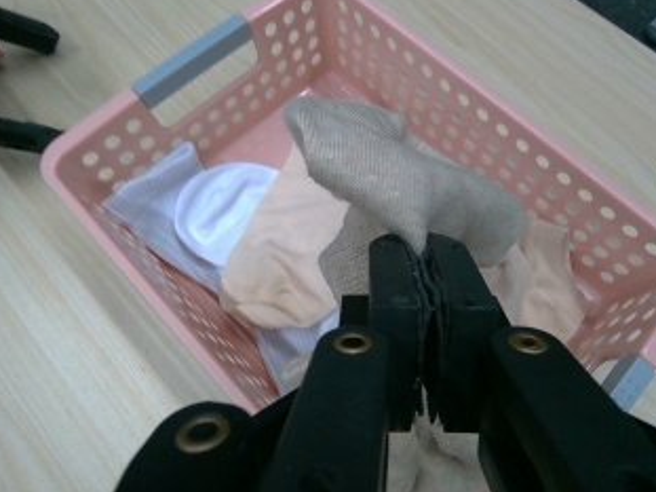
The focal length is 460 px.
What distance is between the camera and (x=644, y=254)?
23.4 cm

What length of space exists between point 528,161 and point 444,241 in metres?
0.177

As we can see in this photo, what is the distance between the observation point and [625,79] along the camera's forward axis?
348 mm

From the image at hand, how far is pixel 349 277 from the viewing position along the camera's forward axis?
6.59 inches

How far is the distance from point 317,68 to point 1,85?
253mm

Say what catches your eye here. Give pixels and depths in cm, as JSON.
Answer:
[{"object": "grey-brown sock", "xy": [391, 184], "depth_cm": 11.0}, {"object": "peach sock", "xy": [277, 252], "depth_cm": 28.8}, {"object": "pink perforated basket", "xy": [583, 212], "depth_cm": 25.1}]

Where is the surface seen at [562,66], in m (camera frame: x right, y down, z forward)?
(0.192, -0.147, 0.357)

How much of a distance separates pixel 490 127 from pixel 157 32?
0.294 m

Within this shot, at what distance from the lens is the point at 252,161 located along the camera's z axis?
0.340 m

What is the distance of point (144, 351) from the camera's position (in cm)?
29.9

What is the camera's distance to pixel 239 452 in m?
0.056

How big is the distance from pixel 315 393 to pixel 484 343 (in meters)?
0.031

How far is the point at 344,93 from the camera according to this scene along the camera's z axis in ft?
1.173

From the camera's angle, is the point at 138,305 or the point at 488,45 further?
the point at 488,45

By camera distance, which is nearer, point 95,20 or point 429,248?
point 429,248

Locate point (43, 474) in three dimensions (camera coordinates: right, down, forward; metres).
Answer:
(-0.162, 0.131, 0.279)

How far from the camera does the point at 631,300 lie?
0.810ft

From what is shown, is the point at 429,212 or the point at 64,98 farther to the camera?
the point at 64,98
